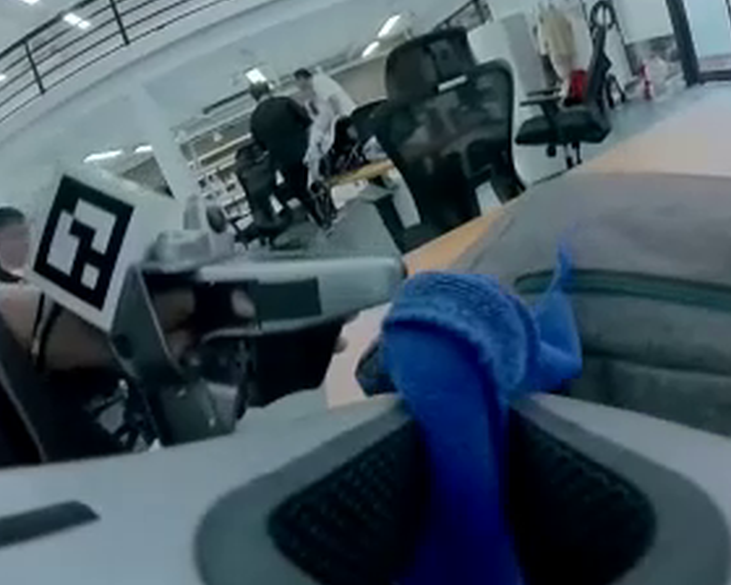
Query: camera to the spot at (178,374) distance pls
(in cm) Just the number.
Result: 21.4
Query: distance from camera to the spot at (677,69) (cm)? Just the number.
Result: 302.8
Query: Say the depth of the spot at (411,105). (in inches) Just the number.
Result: 42.0
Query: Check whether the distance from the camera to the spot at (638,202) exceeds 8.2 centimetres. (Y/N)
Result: Y.
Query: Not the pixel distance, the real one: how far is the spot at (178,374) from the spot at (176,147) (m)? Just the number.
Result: 5.141
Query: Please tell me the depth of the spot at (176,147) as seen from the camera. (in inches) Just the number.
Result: 177.8
